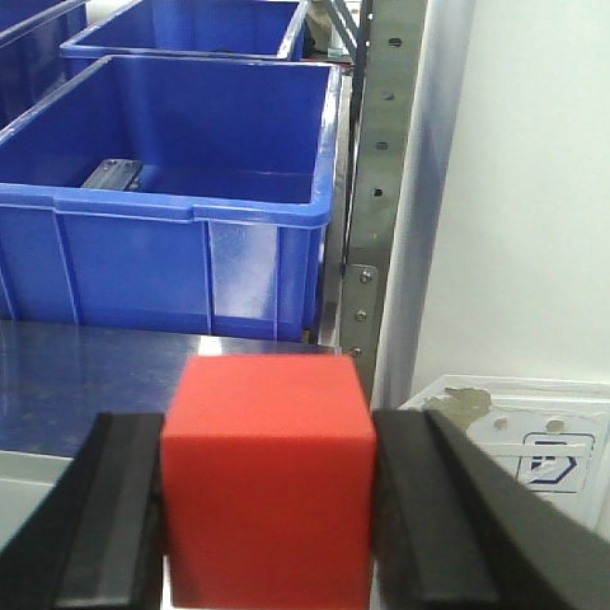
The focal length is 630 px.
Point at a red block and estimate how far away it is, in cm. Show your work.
Position in the image: (268, 435)
Opposite edges: (164, 482), (371, 482)
Span in the image = 371 - 164 = 207 px
True span ~ 3.1 cm
Depth = focal length * true span / span in the image = 630 * 3.1 / 207 = 9.4 cm
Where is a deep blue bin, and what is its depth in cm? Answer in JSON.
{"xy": [209, 250], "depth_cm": 56.8}
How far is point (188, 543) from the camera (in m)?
0.096
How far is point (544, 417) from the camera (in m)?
0.847
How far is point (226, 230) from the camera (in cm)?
55.2
